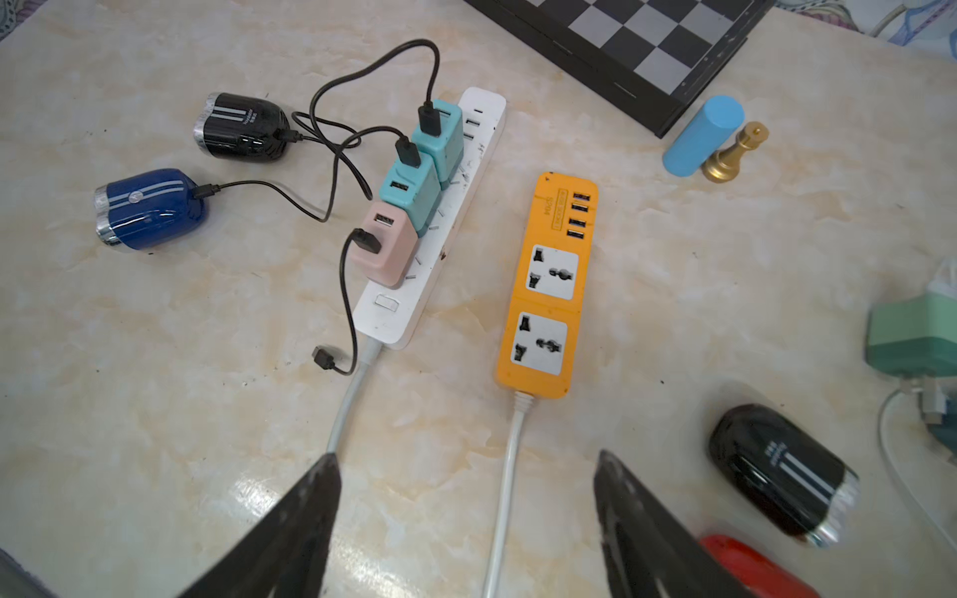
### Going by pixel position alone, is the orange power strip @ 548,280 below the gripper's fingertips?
No.

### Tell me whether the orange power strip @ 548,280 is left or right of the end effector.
My answer: right.

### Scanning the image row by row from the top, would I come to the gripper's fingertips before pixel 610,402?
No.

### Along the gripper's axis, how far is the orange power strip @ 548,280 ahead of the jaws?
It's 15.6 centimetres.

